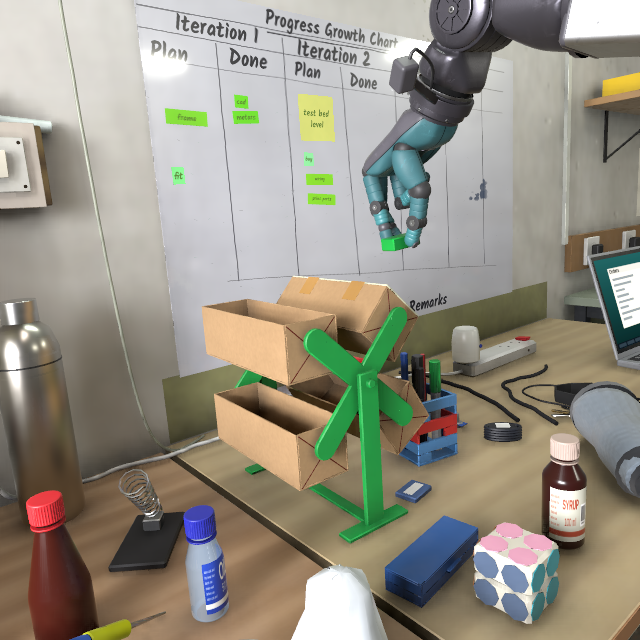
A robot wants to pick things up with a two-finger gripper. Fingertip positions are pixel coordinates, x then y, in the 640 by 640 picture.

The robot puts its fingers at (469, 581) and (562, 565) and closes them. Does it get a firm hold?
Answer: Yes

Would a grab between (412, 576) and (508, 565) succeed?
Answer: No

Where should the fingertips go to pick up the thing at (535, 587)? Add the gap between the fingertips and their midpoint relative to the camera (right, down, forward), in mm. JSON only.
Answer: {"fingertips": [[466, 569], [568, 578]], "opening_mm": 86, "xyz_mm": [176, 227, 484]}

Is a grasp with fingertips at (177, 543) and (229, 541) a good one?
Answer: Yes

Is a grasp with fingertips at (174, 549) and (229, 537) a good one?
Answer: Yes

